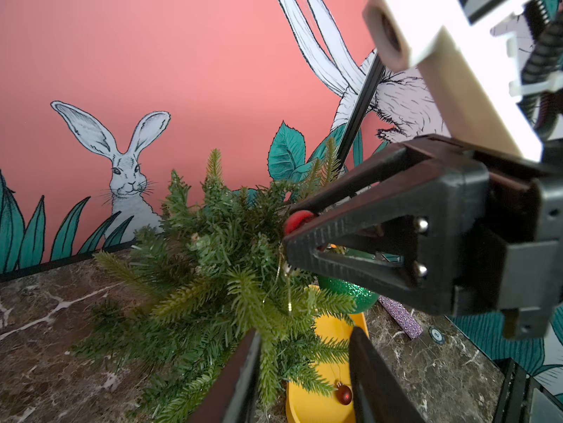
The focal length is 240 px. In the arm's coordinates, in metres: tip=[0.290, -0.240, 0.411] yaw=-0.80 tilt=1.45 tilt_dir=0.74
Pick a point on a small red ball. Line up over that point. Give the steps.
Small red ball: pixel (343, 394)
Spot straight below the gripper: (269, 402)
Gap right in the image ~ 0.191 m
Gap up in the image ~ 0.126 m
Image right, in the arm's axes = (cos(yaw), sin(yaw)) = (cos(-0.80), sin(-0.80)) = (0.697, -0.717)
Image up, in the arm's axes = (-sin(yaw), cos(yaw)) = (0.717, 0.697)
Move = gap right * image right + gap up * image up = 0.191 * (0.697, -0.717) + 0.126 * (0.717, 0.697) = (0.223, -0.049) m
New position = tip + move = (0.290, -0.240) + (0.223, -0.049) = (0.513, -0.289) m
Distance to move = sqrt(0.223**2 + (-0.049)**2) = 0.228 m
Lined up before moving (within 0.02 m)? 0.228 >= 0.02, so no
